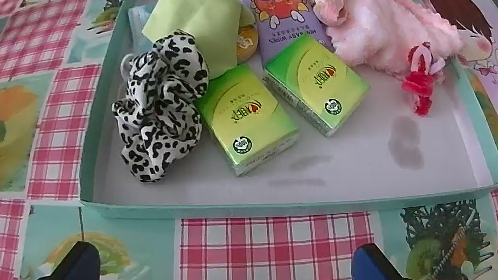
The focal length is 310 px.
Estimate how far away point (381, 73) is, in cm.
23.4
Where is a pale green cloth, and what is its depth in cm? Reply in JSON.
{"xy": [192, 13], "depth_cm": 20.3}
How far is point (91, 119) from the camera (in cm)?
19.1
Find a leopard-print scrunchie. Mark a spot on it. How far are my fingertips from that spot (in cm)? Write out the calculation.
Where the fingertips would meet: at (225, 240), depth: about 12.9 cm
Leopard-print scrunchie: at (162, 108), depth: about 18.0 cm
Ahead = object depth - fingertip depth = 18.0 - 12.9 = 5.1 cm
Right of the fingertips: about -3.7 cm
Down from the fingertips: about -6.5 cm
Total distance = sqrt(ahead^2 + right^2 + down^2) = sqrt(5.1^2 + (-3.7)^2 + (-6.5)^2) = 9.1 cm
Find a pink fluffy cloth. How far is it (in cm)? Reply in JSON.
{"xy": [388, 28], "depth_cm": 20.6}
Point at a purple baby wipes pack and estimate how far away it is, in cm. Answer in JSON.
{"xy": [278, 8], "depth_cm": 23.2}
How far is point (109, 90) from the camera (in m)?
0.21
